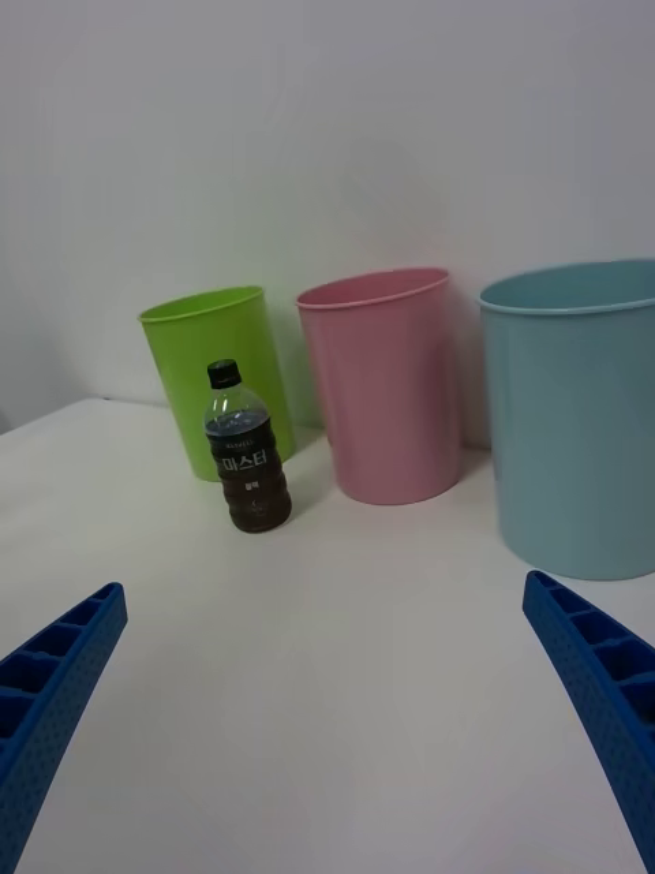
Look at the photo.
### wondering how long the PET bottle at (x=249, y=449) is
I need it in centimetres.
18.7

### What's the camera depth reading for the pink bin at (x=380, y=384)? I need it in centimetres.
51.6

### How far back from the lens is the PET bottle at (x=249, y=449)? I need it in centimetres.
53.5

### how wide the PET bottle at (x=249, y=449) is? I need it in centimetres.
6.5

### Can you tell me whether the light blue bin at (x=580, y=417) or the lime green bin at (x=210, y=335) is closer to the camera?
light blue bin

